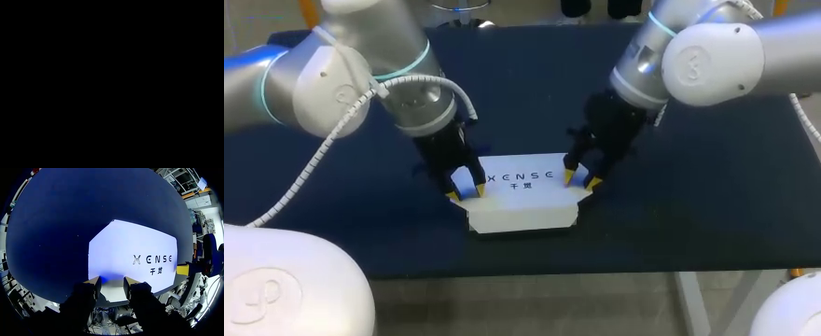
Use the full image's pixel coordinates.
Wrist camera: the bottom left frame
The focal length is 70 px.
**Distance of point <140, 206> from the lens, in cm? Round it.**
17

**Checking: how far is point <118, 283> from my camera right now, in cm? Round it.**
12

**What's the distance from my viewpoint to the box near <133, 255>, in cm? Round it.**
12

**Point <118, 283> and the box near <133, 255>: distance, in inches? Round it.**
2

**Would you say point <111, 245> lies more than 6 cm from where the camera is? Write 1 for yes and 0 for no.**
1

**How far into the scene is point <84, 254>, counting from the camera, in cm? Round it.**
14

